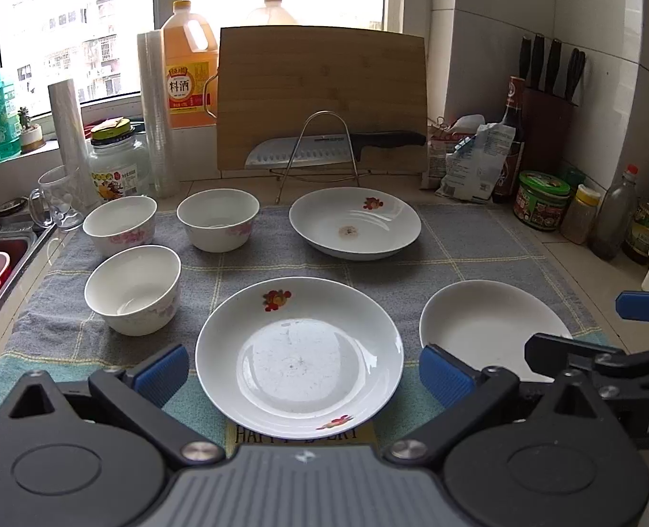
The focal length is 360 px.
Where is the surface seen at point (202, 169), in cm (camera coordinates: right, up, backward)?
(-23.1, 18.0, -63.3)

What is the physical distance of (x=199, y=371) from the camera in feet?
0.87

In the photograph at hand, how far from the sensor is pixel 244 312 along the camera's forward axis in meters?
0.34

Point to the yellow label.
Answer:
(248, 435)

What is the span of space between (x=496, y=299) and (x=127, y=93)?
806 mm

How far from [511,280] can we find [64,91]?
2.490 ft

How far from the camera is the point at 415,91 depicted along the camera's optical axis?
544 millimetres

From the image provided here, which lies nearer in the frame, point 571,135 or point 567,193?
point 567,193

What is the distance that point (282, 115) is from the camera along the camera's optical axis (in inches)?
20.82

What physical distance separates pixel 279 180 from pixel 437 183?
0.973ft

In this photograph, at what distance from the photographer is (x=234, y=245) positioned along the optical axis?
1.436 ft

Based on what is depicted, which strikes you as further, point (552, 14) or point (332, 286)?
point (552, 14)

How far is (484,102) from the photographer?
611 mm

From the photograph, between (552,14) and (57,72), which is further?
(57,72)

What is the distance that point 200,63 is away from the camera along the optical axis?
0.52 m

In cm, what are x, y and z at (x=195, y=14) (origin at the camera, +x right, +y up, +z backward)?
(-22.5, 44.9, -48.8)

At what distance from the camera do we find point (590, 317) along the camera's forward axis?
370 millimetres

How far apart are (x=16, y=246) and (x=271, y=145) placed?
0.49 m
